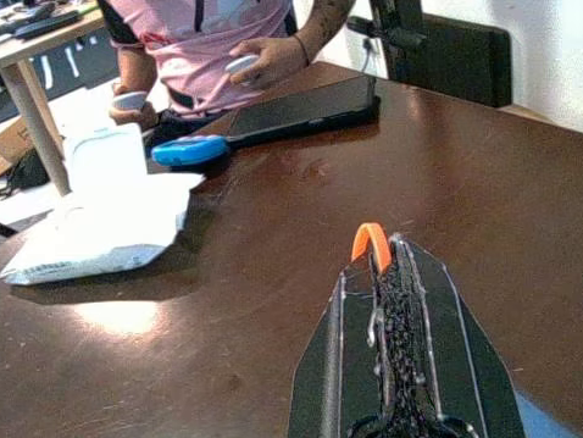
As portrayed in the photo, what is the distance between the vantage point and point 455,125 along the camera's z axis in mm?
427

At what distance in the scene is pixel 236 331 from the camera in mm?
324

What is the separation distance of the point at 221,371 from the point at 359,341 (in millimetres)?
242

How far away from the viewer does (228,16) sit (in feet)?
3.048

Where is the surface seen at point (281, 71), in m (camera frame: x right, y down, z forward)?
(-0.018, -0.266, 0.893)

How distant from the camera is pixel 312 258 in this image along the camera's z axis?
35.4 cm

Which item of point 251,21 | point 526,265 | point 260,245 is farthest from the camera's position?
point 251,21

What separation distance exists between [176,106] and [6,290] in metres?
0.671

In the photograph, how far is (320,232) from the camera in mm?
374

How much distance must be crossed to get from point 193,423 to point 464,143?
28.9cm

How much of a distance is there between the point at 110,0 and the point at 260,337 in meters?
0.929

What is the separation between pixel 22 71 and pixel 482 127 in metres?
1.304

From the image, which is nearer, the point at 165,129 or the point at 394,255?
the point at 394,255

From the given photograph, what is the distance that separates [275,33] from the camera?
970mm

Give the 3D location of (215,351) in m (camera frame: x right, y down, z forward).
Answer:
(-0.047, 0.082, 0.315)

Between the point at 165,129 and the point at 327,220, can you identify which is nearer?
the point at 327,220

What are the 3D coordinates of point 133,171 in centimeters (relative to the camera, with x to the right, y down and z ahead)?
(-13.9, -4.2, 45.1)

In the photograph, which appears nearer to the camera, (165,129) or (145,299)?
(145,299)

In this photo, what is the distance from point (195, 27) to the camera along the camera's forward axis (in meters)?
0.949

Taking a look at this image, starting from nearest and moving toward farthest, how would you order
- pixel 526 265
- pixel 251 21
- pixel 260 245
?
pixel 526 265 < pixel 260 245 < pixel 251 21

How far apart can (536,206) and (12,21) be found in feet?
4.971

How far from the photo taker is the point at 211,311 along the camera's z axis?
34.3cm

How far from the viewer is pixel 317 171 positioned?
0.440 metres
